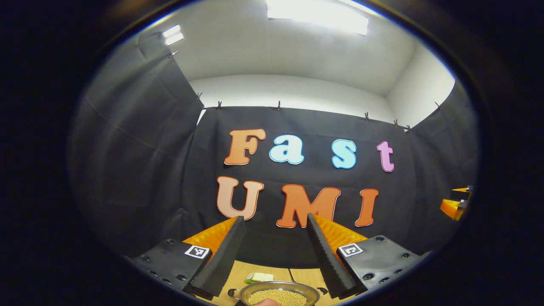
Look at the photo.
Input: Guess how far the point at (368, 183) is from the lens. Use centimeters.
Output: 67.6 centimeters from the camera.
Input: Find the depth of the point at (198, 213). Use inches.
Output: Depth: 29.3 inches.
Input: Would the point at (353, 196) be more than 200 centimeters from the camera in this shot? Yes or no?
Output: no
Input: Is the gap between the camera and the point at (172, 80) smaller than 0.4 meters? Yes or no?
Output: no
